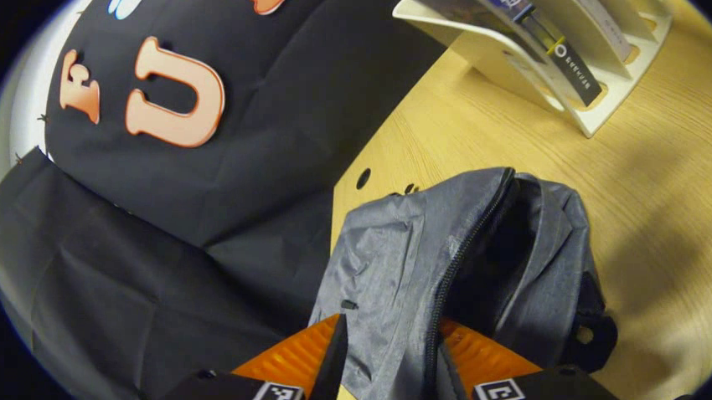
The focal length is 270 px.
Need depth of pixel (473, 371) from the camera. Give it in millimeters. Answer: About 74 millimeters.
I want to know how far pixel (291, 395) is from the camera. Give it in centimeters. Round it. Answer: About 6 centimeters.
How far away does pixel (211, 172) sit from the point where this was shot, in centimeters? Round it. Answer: About 70 centimeters.
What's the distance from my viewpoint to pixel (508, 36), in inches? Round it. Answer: About 6 inches.
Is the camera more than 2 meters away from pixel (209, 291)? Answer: Nope.
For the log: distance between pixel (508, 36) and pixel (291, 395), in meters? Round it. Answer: About 0.30 meters.
